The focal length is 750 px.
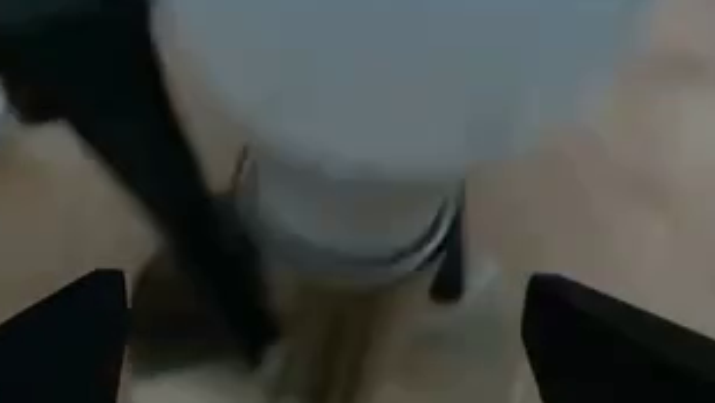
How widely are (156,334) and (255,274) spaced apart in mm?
58

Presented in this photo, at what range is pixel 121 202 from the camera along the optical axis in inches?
8.42

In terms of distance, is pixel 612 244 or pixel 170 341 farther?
pixel 612 244

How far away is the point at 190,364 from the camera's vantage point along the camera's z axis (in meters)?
0.184

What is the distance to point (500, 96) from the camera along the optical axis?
92 millimetres

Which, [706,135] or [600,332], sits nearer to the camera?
[600,332]

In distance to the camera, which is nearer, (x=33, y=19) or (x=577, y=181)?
(x=33, y=19)

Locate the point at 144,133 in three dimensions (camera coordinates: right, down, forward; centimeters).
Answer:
(-3.6, -1.2, 12.4)

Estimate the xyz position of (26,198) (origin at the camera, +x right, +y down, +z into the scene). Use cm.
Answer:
(-9.7, -0.1, 21.0)

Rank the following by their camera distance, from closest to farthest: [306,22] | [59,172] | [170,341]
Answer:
[306,22] < [170,341] < [59,172]

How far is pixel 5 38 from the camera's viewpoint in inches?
4.60

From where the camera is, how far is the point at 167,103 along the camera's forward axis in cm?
12.6

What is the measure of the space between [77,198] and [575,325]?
6.22 inches

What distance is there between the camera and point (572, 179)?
0.238 meters

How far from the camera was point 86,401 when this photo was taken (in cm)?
8.8

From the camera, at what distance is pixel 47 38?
0.385ft

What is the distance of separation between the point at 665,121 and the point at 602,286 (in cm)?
6.9

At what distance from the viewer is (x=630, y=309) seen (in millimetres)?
99

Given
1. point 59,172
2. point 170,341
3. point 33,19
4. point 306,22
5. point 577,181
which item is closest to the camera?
point 306,22

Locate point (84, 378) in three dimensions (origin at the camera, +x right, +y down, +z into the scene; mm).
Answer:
(-32, 21, 87)

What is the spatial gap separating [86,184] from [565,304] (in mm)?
158

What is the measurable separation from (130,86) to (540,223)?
14.1 cm

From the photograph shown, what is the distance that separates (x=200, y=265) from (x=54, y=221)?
0.091 meters
